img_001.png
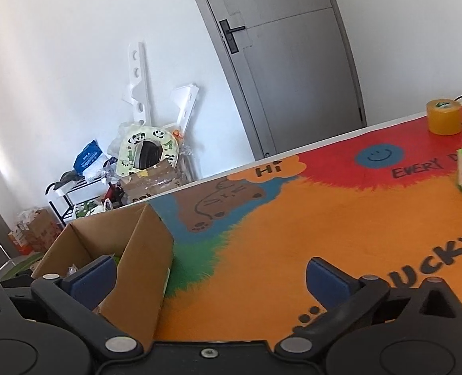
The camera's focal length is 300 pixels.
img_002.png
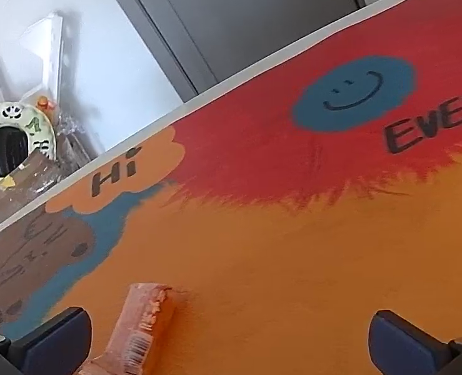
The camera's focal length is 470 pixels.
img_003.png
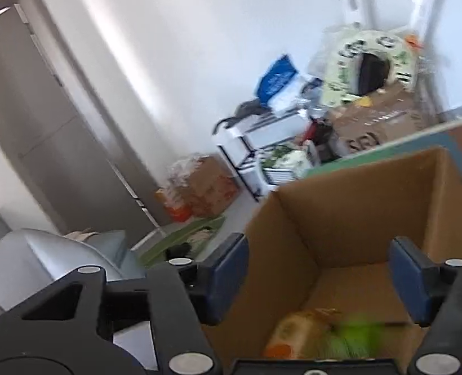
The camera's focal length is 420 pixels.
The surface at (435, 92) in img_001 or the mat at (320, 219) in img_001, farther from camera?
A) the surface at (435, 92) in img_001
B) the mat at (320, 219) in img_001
A)
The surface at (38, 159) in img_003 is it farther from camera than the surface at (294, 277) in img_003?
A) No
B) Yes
B)
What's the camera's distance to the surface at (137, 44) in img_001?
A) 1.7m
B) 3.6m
A)
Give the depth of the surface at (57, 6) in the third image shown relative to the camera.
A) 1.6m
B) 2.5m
B)
